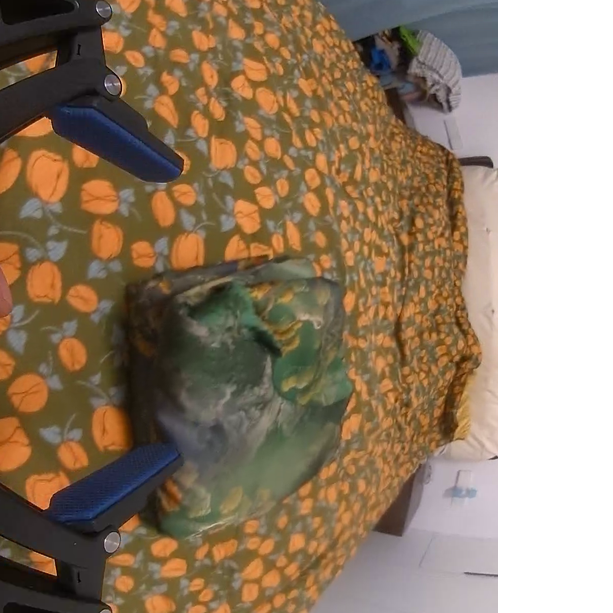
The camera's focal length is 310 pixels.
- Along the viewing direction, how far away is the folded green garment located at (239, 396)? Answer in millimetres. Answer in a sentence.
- I'd say 235 millimetres.
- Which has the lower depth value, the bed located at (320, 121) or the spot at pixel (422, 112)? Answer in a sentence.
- The bed located at (320, 121) is closer.
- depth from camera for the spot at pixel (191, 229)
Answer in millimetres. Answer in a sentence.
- The camera is 352 millimetres from the spot at pixel (191, 229).
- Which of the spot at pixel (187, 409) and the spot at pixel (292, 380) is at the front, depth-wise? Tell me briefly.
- Going with the spot at pixel (187, 409).
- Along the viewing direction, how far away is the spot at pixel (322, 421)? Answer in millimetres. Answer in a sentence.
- It's roughly 338 millimetres from the lens.
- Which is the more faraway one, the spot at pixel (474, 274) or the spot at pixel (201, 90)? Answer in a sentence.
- The spot at pixel (474, 274) is the more distant one.
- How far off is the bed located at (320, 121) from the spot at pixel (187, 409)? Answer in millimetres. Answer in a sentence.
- My estimate is 628 millimetres.
